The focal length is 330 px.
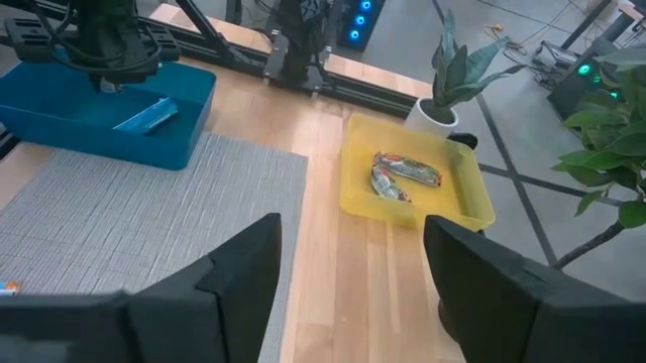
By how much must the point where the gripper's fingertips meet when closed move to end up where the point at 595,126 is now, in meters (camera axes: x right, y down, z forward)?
(0.225, -0.065, 0.167)

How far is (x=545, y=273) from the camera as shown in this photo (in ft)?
0.22

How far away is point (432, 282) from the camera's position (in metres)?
0.49

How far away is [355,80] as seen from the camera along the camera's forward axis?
29.98 inches

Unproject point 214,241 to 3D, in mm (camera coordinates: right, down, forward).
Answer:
(-144, 83, 435)

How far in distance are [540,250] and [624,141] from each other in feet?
6.46

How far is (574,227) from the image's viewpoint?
2.08 meters

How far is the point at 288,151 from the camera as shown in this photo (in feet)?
1.91

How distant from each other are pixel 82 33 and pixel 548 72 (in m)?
4.45

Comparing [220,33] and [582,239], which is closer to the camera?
[220,33]

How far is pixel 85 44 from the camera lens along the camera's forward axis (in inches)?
14.39

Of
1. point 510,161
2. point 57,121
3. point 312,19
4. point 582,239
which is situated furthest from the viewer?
point 510,161

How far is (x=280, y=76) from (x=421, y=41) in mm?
2907

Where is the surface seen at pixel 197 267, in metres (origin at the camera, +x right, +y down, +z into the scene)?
(-0.026, 0.019, 0.068)

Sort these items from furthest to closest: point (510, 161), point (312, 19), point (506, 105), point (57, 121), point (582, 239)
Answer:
1. point (506, 105)
2. point (510, 161)
3. point (582, 239)
4. point (312, 19)
5. point (57, 121)

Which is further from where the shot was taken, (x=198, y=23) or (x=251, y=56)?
(x=251, y=56)

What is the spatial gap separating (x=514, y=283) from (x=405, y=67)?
289.5 cm

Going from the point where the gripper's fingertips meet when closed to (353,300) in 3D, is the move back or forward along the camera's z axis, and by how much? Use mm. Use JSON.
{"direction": "forward", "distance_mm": 326}

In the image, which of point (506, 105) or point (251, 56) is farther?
point (506, 105)

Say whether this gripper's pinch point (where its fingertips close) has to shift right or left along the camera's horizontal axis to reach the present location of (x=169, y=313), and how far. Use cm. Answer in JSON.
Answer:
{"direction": "left", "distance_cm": 3.1}

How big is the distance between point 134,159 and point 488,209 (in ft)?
1.86

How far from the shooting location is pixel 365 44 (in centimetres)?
270.4

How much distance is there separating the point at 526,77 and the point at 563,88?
424 millimetres

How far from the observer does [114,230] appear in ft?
1.34

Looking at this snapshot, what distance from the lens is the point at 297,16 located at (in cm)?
58.4

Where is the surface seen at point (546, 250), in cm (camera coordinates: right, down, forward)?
(130.9, 41.0, 186.5)

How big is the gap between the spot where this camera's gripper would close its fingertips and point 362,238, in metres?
0.41
